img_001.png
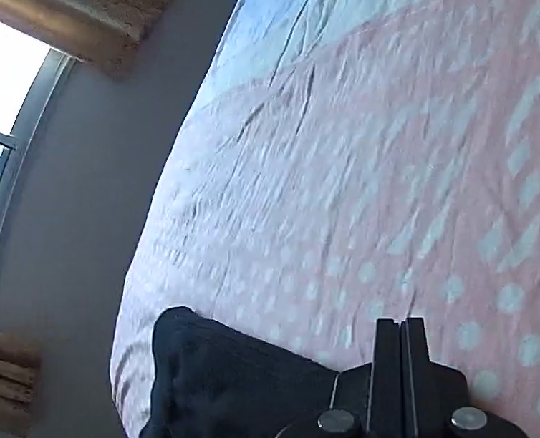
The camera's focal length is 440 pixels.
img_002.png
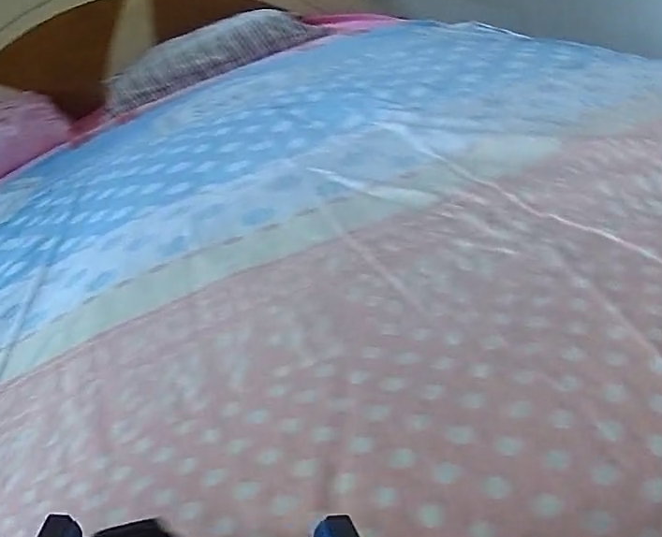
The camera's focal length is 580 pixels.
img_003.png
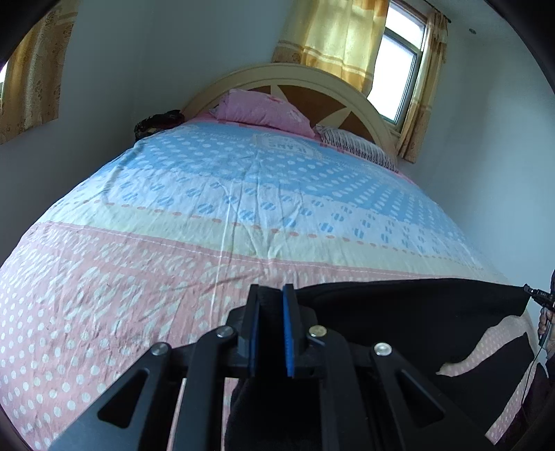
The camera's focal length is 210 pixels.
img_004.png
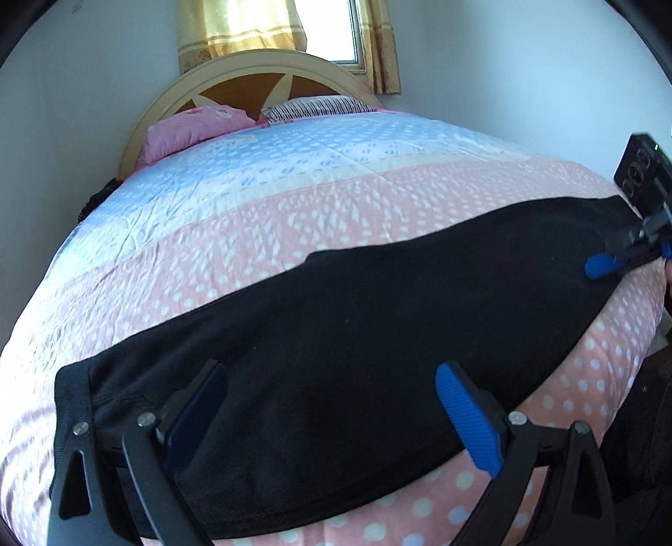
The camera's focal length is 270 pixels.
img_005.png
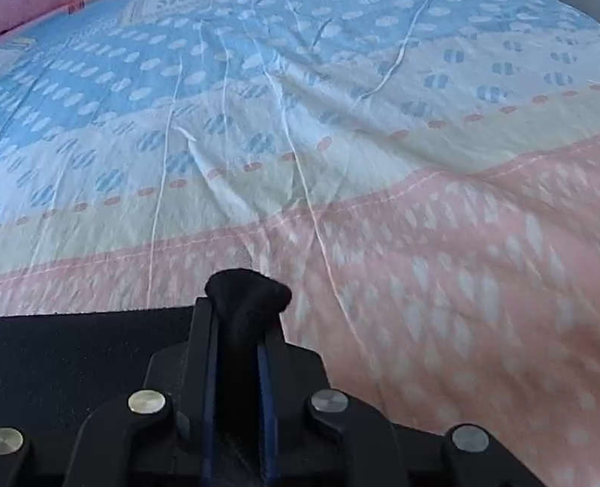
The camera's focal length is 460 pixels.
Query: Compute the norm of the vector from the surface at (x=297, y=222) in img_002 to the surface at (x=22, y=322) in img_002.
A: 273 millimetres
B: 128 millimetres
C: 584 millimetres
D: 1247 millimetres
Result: A: 273 millimetres
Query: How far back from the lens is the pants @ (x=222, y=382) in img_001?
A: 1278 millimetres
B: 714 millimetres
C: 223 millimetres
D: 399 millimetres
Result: C: 223 millimetres
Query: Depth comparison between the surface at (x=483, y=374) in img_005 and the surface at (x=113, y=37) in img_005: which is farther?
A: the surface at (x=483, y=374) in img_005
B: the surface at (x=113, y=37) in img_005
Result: B: the surface at (x=113, y=37) in img_005
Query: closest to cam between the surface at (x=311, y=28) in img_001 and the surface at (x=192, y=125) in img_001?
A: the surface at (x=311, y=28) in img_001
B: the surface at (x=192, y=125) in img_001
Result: A: the surface at (x=311, y=28) in img_001
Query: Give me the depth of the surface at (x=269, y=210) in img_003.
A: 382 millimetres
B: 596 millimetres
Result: A: 382 millimetres
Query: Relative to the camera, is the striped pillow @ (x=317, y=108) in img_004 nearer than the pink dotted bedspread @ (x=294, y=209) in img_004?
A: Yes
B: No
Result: B: No
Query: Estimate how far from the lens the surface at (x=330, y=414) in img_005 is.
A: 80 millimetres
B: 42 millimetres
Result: A: 80 millimetres
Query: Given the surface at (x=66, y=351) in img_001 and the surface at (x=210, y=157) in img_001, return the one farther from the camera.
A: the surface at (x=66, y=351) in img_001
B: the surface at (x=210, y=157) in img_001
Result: A: the surface at (x=66, y=351) in img_001
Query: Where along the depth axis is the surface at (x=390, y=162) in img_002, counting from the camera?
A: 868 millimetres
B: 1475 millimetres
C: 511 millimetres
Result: C: 511 millimetres
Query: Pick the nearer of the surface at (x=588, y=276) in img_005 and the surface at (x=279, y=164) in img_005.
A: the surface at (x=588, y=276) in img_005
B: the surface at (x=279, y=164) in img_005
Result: A: the surface at (x=588, y=276) in img_005
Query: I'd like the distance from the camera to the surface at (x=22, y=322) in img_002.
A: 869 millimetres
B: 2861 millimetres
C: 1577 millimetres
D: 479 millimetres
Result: D: 479 millimetres
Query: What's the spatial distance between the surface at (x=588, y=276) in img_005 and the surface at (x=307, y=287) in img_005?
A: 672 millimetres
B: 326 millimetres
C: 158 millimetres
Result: C: 158 millimetres
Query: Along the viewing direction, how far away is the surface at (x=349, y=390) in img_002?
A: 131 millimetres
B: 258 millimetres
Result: B: 258 millimetres
